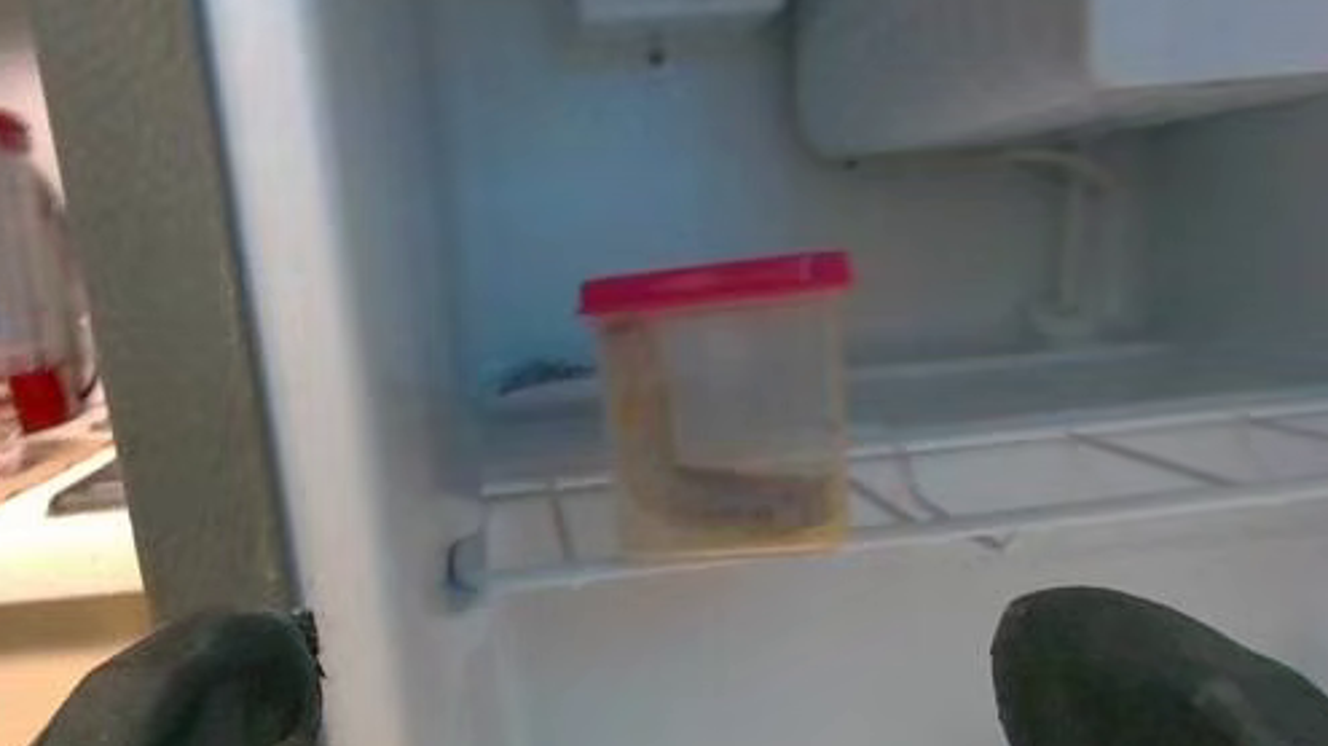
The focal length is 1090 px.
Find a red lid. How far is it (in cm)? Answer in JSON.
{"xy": [680, 291], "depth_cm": 24.9}
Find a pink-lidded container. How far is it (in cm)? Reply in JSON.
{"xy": [720, 358], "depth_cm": 25.7}
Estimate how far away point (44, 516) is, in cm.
62.5
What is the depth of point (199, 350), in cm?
15.7
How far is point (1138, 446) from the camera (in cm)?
35.0
